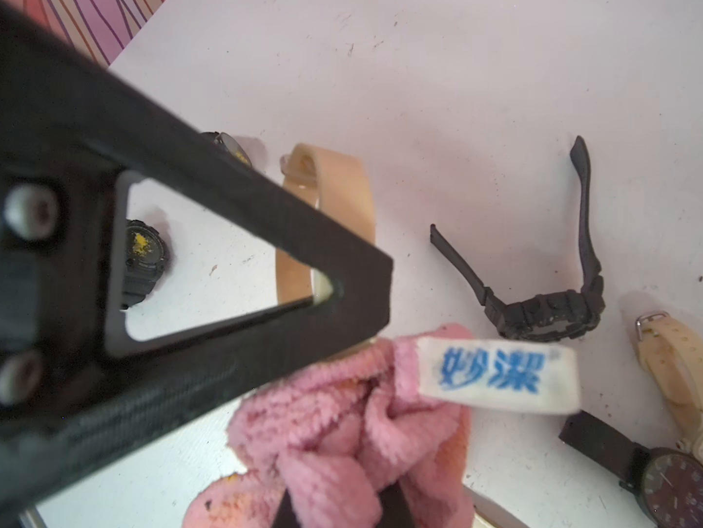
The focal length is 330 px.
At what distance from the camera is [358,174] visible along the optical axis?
0.085 m

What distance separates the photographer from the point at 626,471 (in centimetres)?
18.5

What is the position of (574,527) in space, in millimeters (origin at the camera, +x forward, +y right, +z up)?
(194, 132, -145)

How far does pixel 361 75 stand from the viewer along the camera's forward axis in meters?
0.334

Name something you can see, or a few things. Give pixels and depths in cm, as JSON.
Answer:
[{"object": "black digital watch", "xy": [548, 318], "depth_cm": 18.8}, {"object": "cream watch", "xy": [685, 394], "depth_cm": 18.7}, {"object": "dark-dial watch", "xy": [680, 495], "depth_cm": 18.2}, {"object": "bunched pink cloth", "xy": [325, 420], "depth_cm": 7.3}]

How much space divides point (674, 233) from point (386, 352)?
269 millimetres

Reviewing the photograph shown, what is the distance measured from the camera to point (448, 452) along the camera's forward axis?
0.286ft

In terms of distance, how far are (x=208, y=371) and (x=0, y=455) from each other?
2.8 cm

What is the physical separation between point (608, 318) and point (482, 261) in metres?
0.087

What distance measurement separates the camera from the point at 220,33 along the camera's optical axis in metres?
0.401

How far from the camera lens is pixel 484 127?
0.944 ft

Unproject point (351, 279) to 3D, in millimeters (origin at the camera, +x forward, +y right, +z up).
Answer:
(73, 0, -3)

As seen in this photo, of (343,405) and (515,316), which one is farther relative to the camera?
(515,316)

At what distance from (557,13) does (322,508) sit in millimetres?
410

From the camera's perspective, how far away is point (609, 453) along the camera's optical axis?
181mm

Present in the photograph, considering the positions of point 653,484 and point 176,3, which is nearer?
point 653,484

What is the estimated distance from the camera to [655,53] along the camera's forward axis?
0.909 feet

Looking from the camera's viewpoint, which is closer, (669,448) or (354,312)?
(354,312)
